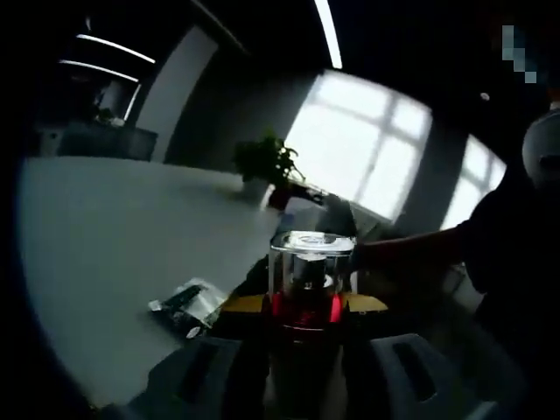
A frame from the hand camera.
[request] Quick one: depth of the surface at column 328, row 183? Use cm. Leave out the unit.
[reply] 223.2
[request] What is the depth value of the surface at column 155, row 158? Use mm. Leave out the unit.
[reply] 1965
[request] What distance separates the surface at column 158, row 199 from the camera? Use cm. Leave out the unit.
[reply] 44.4
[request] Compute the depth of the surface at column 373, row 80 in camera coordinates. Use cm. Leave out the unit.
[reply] 194.6
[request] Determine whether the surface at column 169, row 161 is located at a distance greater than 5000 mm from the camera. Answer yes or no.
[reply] No.
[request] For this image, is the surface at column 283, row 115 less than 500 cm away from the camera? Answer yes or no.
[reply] Yes.
